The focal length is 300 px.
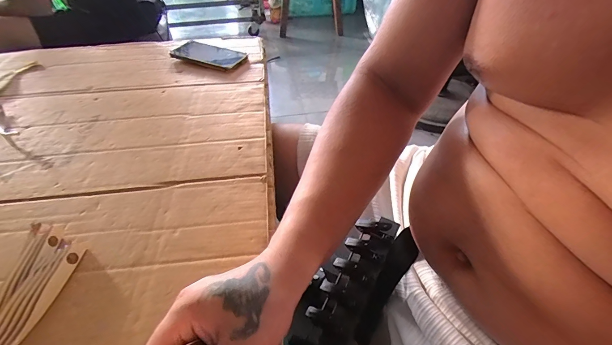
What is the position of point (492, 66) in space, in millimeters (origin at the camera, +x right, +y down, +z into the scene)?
(132, -75, 213)

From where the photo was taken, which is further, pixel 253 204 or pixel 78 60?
pixel 78 60

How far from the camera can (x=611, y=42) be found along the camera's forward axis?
15.8 centimetres

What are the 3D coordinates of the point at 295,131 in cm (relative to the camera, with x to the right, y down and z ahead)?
(-1.9, -7.4, 54.7)

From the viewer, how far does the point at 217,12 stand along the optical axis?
230.6 centimetres

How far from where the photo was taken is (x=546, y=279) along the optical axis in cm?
21.0

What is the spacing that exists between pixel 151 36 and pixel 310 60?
2.595 feet

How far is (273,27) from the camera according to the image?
1.85 metres

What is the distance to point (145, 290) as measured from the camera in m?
0.30

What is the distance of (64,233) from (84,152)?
0.15 metres

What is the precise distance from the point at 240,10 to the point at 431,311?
2.25m

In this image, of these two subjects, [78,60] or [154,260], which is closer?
[154,260]

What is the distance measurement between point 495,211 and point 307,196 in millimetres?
152

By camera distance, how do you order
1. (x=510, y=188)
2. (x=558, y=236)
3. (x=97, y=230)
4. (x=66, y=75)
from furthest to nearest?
1. (x=66, y=75)
2. (x=97, y=230)
3. (x=510, y=188)
4. (x=558, y=236)

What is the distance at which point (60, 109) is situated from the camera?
0.53 metres

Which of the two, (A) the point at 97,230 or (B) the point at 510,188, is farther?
(A) the point at 97,230

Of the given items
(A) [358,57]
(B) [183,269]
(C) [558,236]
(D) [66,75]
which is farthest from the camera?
(A) [358,57]

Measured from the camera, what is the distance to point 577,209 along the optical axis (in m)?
0.19

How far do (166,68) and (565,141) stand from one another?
654 mm

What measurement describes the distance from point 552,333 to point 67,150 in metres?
0.60

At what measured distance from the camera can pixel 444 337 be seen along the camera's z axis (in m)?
0.30

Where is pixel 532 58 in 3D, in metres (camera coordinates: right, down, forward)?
(0.142, -0.072, 0.188)

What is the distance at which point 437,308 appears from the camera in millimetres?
310
